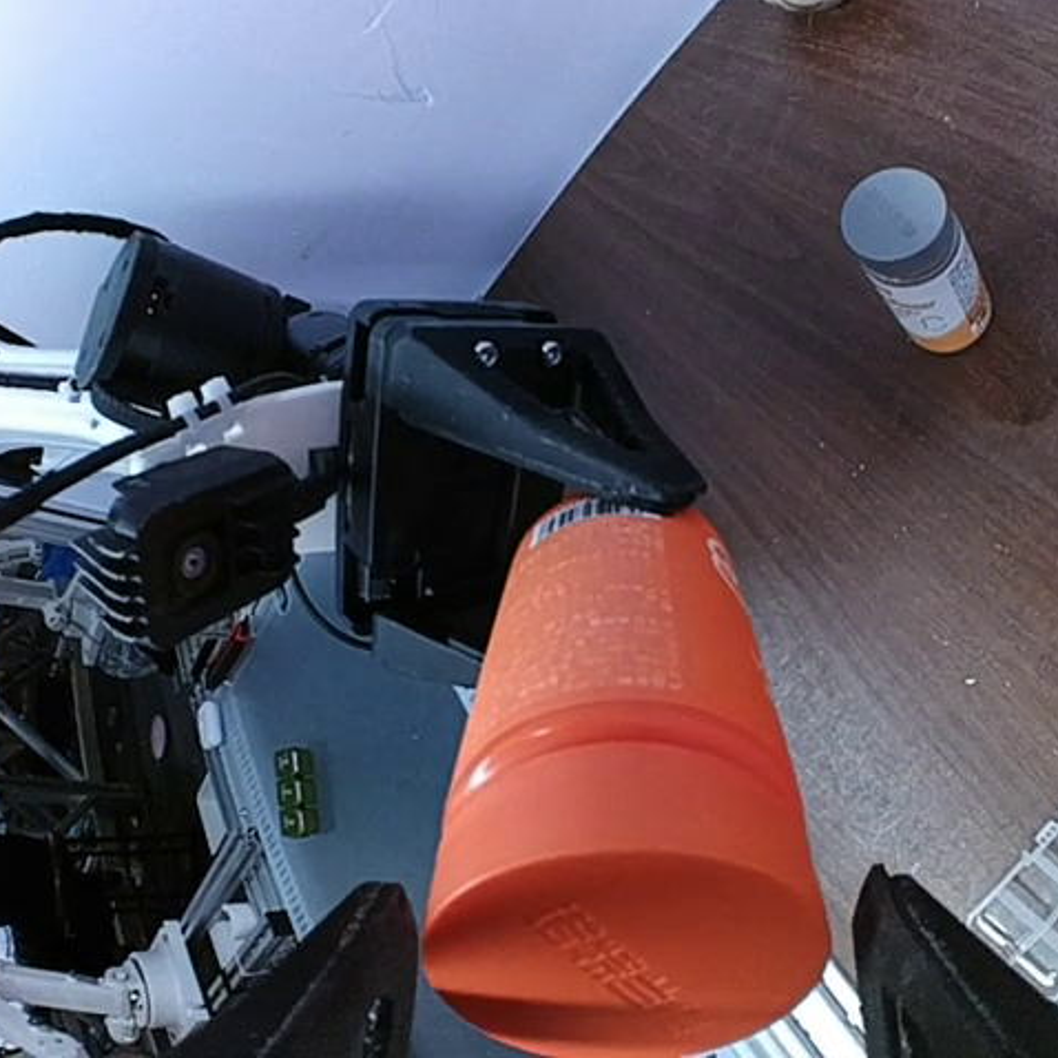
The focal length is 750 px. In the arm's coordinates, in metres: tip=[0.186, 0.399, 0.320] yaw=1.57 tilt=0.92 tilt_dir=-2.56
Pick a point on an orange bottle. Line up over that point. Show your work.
Orange bottle: pixel (627, 897)
Spot straight below the gripper: (633, 923)
Offset right in the image ≈ 0.012 m
Offset up in the image ≈ 0.007 m
Image right, in the arm's axes = (cos(yaw), sin(yaw)) = (cos(1.57), sin(1.57)) = (0.001, 1.000)
Image up, in the arm's axes = (-sin(yaw), cos(yaw)) = (-1.000, 0.001)
Move = offset right × image right + offset up × image up = 0.012 × (0.001, 1.000) + 0.007 × (-1.000, 0.001) = (-0.007, 0.012) m
Goal = tip + move = (0.186, 0.399) + (-0.007, 0.012) = (0.179, 0.411) m
Length of the move = √((-0.007)² + 0.012²) = 0.014 m
Lined up to begin with (within 0.02 m)? 0.014 < 0.02, so yes
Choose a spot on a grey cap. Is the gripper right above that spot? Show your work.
Grey cap: pixel (899, 226)
Spot straight below the gripper: (633, 923)
Offset right in the image ≈ 0.016 m
Offset up in the image ≈ 0.238 m
Image right, in the arm's axes = (cos(yaw), sin(yaw)) = (cos(1.57), sin(1.57)) = (0.001, 1.000)
Image up, in the arm's axes = (-sin(yaw), cos(yaw)) = (-1.000, 0.001)
Move = offset right × image right + offset up × image up = 0.016 × (0.001, 1.000) + 0.238 × (-1.000, 0.001) = (-0.238, 0.016) m
Goal = tip + move = (0.186, 0.399) + (-0.238, 0.016) = (-0.052, 0.415) m
Length of the move = √((-0.238)² + 0.016²) = 0.239 m
Lined up (within 0.02 m)? 0.239 ≥ 0.02, so no
